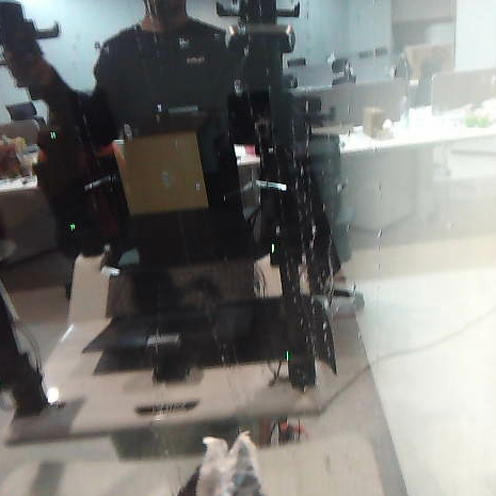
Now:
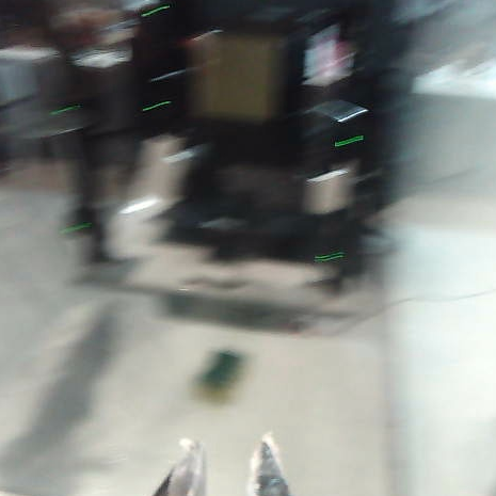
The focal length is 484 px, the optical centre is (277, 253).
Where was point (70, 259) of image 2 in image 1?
[9, 413]
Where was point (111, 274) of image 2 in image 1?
[56, 421]
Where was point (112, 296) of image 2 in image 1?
[61, 447]
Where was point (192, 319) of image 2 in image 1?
[156, 453]
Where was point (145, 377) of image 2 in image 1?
out of view
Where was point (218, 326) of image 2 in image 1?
[186, 455]
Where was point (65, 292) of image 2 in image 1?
[6, 456]
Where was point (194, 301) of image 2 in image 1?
[155, 430]
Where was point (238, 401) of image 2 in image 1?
out of view
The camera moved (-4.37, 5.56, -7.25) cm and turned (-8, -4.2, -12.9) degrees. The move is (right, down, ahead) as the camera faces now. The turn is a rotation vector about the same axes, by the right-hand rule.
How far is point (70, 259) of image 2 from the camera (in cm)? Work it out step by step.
In image 1: (9, 413)
Lens distortion: small
Corrected for the turn = (9, 413) rotated by (8, 4.2, 12.9) degrees = (40, 282)
Shift in x = 40 − 70 = -30 px
Pixels from centre = 40 − 277 = -237 px
Depth = (focal length × move right − pixels from centre × move ahead) / shift = (484 × (-4.37) − (-237) × (-7.25)) / (-30) = (-2115.08 − 1718.25) / (-30) = -3833.33 / (-30) = 127.8 cm
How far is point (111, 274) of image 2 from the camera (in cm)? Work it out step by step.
In image 1: (56, 421)
Lens distortion: small
Corrected for the turn = (56, 421) rotated by (8, 4.2, 12.9) degrees = (81, 299)
Shift in x = 81 − 111 = -30 px
Pixels from centre = 81 − 277 = -196 px
Depth = (focal length × move right − pixels from centre × move ahead) / shift = (484 × (-4.37) − (-196) × (-7.25)) / (-30) = (-2115.08 − 1421) / (-30) = -3536.08 / (-30) = 117.9 cm
